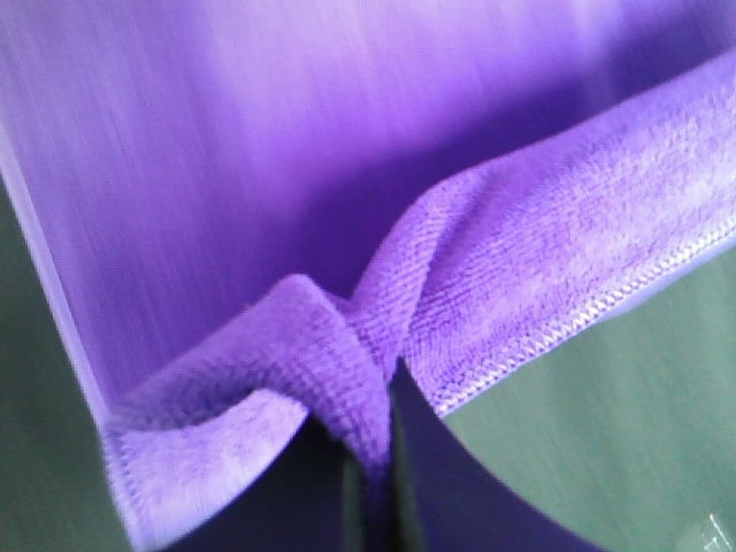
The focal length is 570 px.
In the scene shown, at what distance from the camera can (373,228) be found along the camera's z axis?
0.141m

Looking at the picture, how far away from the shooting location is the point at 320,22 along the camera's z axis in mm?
129

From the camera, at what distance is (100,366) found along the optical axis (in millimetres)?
120

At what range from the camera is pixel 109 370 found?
4.76 inches

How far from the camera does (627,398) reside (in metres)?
0.190

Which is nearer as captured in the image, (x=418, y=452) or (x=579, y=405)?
(x=418, y=452)

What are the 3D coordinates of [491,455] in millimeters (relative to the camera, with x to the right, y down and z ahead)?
(37, 61, 169)

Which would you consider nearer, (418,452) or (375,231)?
(418,452)

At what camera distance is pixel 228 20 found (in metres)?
0.120

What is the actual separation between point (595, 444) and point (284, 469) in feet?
0.470

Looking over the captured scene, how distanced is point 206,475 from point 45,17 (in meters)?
0.099

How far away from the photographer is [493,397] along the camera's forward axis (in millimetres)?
166

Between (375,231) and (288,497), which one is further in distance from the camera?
(375,231)

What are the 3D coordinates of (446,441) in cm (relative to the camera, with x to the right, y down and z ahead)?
(1.2, 2.8, 8.5)

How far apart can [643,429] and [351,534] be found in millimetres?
167

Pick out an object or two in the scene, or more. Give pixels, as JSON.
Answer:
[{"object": "towel", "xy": [345, 358]}]

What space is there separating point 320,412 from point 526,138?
10.1 cm

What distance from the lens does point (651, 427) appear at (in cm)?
19.7
